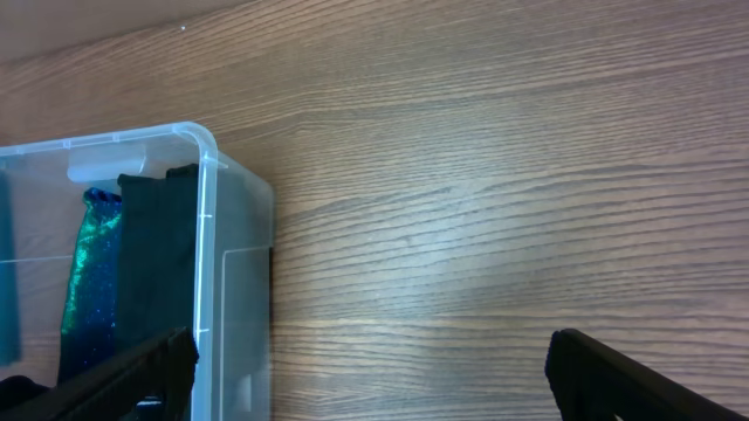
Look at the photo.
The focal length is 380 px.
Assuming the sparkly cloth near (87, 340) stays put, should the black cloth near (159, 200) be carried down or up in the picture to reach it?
down

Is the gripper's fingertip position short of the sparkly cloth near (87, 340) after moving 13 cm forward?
yes

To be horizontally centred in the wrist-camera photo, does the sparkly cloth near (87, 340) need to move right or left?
right

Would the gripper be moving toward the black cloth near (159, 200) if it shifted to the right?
no

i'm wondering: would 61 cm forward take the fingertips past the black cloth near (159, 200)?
yes

